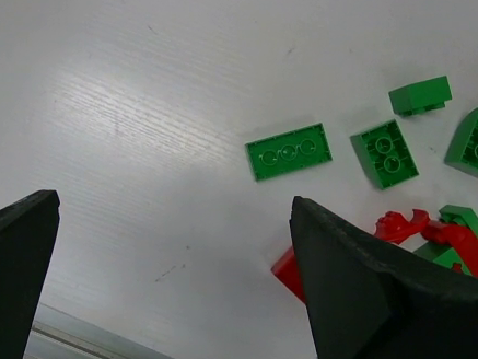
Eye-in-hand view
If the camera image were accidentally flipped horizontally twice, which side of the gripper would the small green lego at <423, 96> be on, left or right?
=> Right.
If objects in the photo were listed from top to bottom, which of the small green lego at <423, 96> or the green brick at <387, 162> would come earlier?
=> The small green lego.
